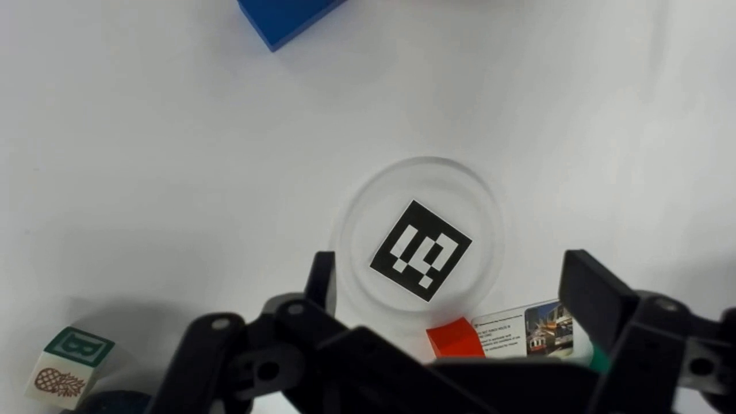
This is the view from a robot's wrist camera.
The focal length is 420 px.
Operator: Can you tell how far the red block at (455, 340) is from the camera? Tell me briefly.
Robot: It's roughly 29.1 centimetres from the lens.
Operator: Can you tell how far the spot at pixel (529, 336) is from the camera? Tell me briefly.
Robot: It's roughly 33.2 centimetres from the lens.
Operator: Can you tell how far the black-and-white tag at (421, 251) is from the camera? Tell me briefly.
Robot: It's roughly 30.0 centimetres from the lens.
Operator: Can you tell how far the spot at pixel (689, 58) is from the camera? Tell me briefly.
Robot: It's roughly 30.6 centimetres from the lens.
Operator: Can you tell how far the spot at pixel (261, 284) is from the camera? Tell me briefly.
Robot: It's roughly 28.6 centimetres from the lens.
